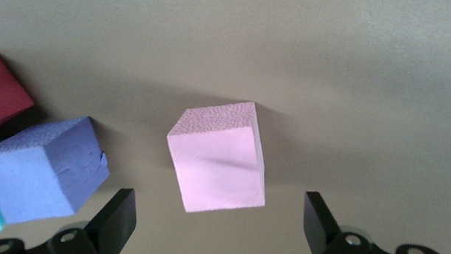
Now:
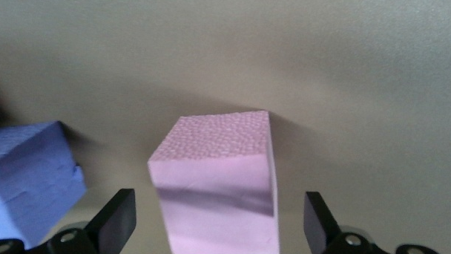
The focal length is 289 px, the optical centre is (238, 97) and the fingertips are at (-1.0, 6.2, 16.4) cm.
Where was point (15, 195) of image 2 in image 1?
[62, 170]
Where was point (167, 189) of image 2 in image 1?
[180, 156]
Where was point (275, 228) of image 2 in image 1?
[260, 184]
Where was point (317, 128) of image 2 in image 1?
[295, 116]
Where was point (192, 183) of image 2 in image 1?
[199, 151]
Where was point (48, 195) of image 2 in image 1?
[84, 174]
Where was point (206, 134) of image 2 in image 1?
[208, 118]
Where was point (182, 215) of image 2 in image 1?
[191, 176]
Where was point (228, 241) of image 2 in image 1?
[226, 195]
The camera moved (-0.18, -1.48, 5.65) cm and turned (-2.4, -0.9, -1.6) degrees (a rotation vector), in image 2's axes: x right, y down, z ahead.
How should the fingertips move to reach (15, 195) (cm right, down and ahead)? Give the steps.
In image 1: (62, 170)
Lens distortion: small
Corrected for the turn = (62, 170) rotated by (2.4, 0.9, 1.6) degrees = (68, 152)
Parallax in x = 68 - 15 = 53 px
Pixels from centre = 68 - 238 = -170 px
Depth = (focal length * move right - pixels from centre * move ahead) / parallax = (289 * (-0.18) - (-170) * 5.65) / 53 = (-52.02 - (-960.5)) / 53 = 908.48 / 53 = 17.1 cm
Right of the camera ~ -13.4 cm
Down from the camera ~ 5.9 cm
From the fingertips = (right, down, depth) - fingertips = (-13.4, 5.9, 17.1) - (-1.0, 6.2, 16.4) = (-12.4, -0.3, 0.7) cm
Between the fingers? no
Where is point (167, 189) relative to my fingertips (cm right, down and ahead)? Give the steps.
In image 1: (180, 156)
Lens distortion: small
Corrected for the turn = (180, 156) rotated by (2.4, 0.9, 1.6) degrees = (184, 142)
Parallax in y = 142 - 189 = -47 px
Pixels from centre = 142 - 97 = 45 px
Depth = (focal length * move down - pixels from centre * move ahead) / parallax = (289 * (-1.48) - 45 * 5.65) / (-47) = (-427.72 - 254.25) / (-47) = -681.97 / (-47) = 14.5 cm
Right of the camera = (x - centre x) * depth / focal length = (167 - 238) * 14.5 / 289 = -3.6 cm
Down from the camera = (y - centre y) * depth / focal length = (189 - 97) * 14.5 / 289 = 4.6 cm
From the fingertips = (right, down, depth) - fingertips = (-3.6, 4.6, 14.5) - (-1.0, 6.2, 16.4) = (-2.6, -1.6, -1.9) cm
Between the fingers? no
